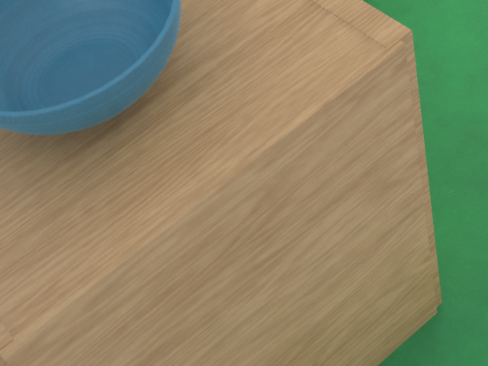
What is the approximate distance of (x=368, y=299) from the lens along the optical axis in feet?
1.978

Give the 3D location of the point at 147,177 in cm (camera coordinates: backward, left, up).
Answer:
(-44.7, 5.0, 0.3)

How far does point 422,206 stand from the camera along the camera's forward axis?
0.577 m

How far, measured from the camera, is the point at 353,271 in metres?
0.567

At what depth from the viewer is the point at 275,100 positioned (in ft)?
1.504

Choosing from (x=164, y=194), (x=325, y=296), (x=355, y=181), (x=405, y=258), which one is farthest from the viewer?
(x=405, y=258)

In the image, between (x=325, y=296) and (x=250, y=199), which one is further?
(x=325, y=296)

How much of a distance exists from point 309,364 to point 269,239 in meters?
0.154

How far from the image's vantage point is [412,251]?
604mm

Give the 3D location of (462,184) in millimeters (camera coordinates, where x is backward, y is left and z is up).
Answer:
(-759, -190, -2)

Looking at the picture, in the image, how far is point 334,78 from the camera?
458 millimetres

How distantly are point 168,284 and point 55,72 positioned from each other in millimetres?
148

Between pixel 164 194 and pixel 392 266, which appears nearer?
pixel 164 194

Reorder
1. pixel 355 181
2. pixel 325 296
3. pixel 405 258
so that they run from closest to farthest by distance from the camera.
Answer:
1. pixel 355 181
2. pixel 325 296
3. pixel 405 258

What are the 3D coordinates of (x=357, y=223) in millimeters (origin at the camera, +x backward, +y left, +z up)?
(-536, -70, -25)

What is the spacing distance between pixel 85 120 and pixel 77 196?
0.041m

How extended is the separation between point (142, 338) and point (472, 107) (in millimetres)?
462

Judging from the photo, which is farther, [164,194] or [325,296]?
[325,296]

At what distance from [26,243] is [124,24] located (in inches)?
5.90

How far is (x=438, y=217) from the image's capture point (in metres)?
0.744

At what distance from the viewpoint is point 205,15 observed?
1.682 ft

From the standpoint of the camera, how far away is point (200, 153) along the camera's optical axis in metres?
0.448
